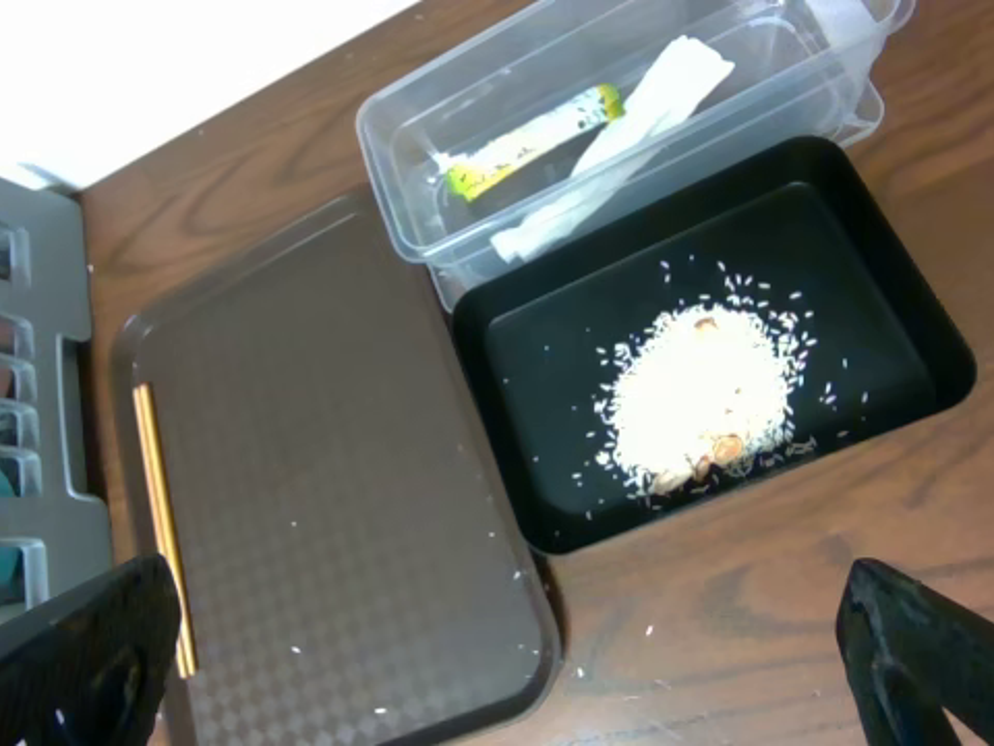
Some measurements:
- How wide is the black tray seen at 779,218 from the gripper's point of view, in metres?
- About 0.190 m.
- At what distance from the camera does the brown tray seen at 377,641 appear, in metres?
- About 0.459 m.
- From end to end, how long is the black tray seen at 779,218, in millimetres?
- About 280 mm.
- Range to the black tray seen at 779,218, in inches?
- About 17.5 in.
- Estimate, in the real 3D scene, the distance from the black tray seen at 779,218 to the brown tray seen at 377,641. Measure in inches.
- About 15.5 in.
